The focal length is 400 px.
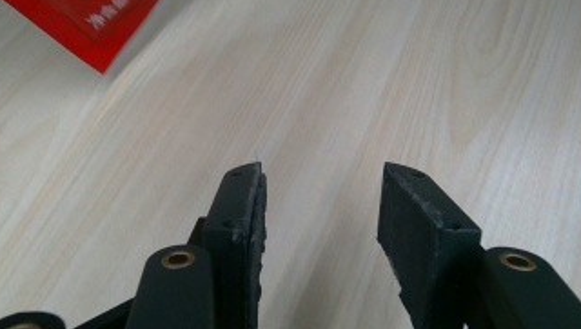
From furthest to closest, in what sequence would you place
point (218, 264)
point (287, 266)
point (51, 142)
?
point (51, 142) > point (287, 266) > point (218, 264)

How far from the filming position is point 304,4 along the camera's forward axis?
0.654 feet

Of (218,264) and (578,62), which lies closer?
(218,264)

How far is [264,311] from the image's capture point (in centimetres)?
13.9

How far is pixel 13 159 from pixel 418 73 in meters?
0.183

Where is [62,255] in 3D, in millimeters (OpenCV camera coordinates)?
(-88, 35, 151)

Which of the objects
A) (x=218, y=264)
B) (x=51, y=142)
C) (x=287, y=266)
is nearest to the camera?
(x=218, y=264)

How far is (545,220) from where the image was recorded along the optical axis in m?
0.147

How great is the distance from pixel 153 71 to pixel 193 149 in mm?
48

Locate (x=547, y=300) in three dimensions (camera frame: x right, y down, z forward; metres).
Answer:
(0.039, 0.021, 0.060)

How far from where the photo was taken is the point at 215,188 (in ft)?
0.524

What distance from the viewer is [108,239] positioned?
0.153 metres

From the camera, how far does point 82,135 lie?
17.4 cm

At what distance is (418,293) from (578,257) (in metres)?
0.098

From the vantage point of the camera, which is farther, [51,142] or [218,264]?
[51,142]

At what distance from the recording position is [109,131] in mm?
174

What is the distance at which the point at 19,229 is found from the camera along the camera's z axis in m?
0.157

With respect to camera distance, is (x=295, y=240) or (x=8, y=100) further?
(x=8, y=100)

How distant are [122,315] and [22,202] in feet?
0.412

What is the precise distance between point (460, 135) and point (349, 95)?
4.9 centimetres

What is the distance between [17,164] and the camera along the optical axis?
0.555 feet

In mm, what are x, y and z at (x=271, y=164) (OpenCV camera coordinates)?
(-8, 0, 163)

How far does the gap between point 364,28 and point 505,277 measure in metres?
0.151
